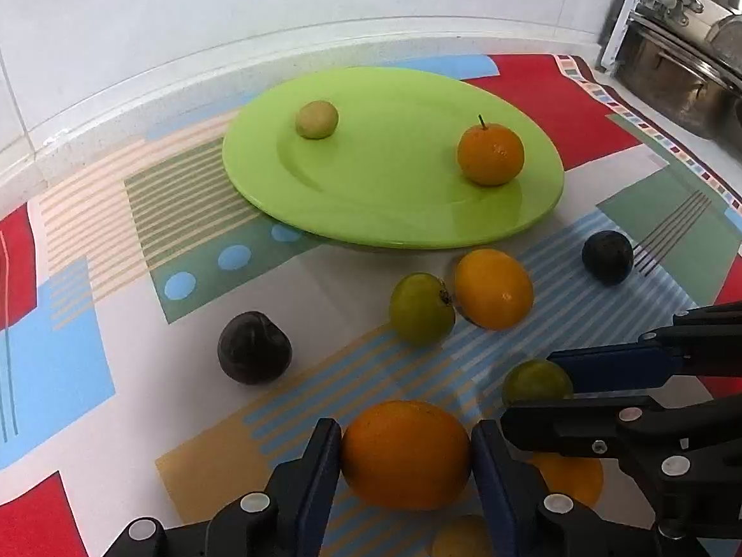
Question: The small yellowish fruit at 317,120 stays put while the dark plum is moved to it. Is that move closer to the camera or farther from the camera?
[A] farther
[B] closer
Answer: A

Question: In the photo, does the stemmed tangerine lie right or left of the dark plum?
[A] right
[B] left
Answer: A

Question: The smooth orange fruit at 494,289 doesn't move. Which direction in the frame, up or down, does the small yellowish fruit at 317,120 have to travel to reach it?
[A] up
[B] down
Answer: B

Question: Select farther or closer: relative to the camera, which way must the green plate at 373,204 move to reach the dark plum?
[A] farther
[B] closer
Answer: B

Question: Which horizontal direction in the frame leads the small yellowish fruit at 317,120 to the stemmed tangerine?
[A] right
[B] left
Answer: A

Question: If the fingers spread to 5 cm, is the green persimmon-like fruit at 422,306 too wide for them?
[A] No
[B] Yes
Answer: A

